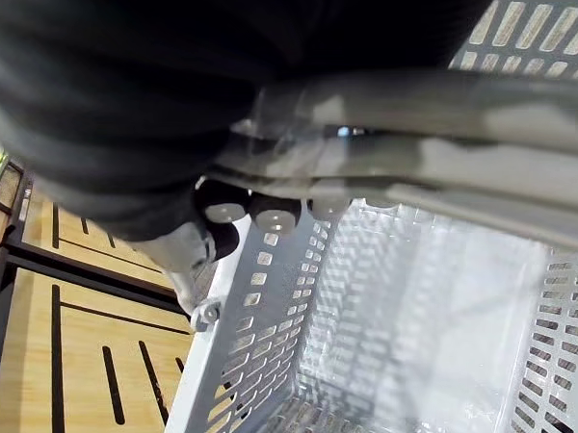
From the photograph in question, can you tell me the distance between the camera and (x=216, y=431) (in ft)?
0.626

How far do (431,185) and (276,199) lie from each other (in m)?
0.043

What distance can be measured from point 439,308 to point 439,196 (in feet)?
0.907

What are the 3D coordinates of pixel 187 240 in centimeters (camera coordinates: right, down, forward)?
(-3.1, 0.7, 8.7)

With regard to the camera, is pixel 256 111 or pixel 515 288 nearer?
pixel 256 111

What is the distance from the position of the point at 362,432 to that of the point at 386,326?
108mm

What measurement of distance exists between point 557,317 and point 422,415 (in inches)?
5.98

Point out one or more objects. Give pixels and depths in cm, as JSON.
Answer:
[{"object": "basket handle", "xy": [436, 102], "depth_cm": 5.6}]

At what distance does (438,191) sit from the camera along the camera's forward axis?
0.066 metres

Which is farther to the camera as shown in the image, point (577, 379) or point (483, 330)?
point (483, 330)

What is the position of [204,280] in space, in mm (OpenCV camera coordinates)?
(-41, 31, 139)

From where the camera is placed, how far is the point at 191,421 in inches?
6.19

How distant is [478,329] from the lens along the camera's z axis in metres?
0.283

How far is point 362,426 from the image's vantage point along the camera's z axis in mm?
299

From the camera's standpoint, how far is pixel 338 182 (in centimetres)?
7.4

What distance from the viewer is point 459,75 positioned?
0.055 m

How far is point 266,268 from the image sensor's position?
0.199 m

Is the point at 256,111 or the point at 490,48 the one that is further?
the point at 490,48
